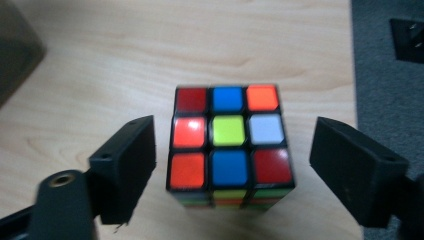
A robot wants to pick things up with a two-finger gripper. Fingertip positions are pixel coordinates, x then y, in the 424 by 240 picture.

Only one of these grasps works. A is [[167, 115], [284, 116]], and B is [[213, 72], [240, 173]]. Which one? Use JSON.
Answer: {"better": "A", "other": "finger_hits_object"}

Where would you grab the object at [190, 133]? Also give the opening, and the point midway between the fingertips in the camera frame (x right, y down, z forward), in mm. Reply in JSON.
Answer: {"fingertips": [[162, 154], [291, 152]], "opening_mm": 77, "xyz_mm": [9, 20, 131]}

